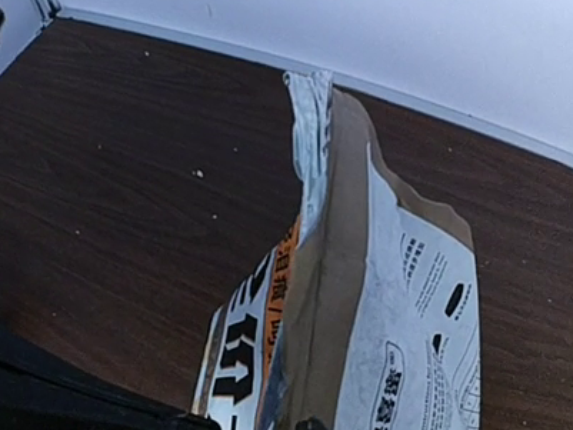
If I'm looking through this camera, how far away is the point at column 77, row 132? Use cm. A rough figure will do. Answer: 53
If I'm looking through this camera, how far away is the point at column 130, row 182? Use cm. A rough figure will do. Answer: 50
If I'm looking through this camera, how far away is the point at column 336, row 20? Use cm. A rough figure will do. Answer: 52
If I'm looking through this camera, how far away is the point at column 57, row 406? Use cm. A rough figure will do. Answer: 9
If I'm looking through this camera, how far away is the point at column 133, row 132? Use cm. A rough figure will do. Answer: 53
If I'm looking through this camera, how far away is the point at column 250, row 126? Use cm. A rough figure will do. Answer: 54
